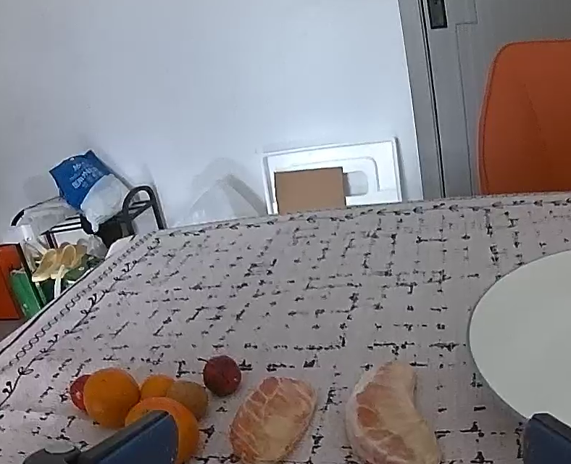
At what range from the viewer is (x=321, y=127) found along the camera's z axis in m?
1.84

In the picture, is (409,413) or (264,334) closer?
(409,413)

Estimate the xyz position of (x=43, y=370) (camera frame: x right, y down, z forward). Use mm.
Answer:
(-202, 107, 403)

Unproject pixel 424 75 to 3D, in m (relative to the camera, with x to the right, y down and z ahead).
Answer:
(0.441, -0.519, 1.672)

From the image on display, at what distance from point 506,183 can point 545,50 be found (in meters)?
0.25

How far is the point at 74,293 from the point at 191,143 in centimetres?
150.1

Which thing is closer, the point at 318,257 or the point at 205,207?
the point at 318,257

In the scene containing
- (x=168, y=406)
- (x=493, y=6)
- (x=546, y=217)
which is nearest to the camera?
(x=168, y=406)

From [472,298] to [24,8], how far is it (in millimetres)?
2217

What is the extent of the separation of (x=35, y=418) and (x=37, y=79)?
205.6 centimetres

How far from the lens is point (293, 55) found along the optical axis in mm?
1770

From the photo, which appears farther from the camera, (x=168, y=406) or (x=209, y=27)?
(x=209, y=27)

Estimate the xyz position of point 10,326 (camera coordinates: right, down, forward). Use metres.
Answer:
(-1.338, 0.418, 2.340)

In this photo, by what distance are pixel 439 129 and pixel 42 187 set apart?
1680 mm

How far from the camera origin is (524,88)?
731 mm

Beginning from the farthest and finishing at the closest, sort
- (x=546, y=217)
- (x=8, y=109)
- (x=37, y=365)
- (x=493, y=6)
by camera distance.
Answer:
(x=8, y=109), (x=493, y=6), (x=546, y=217), (x=37, y=365)

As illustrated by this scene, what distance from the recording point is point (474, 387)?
0.29 meters

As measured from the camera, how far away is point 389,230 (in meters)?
0.53

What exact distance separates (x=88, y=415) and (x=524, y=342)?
0.954ft

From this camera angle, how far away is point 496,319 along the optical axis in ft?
0.97

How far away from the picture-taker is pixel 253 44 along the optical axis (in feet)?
5.87

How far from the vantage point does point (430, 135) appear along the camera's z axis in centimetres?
174.5

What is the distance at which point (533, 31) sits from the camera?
1.52 m
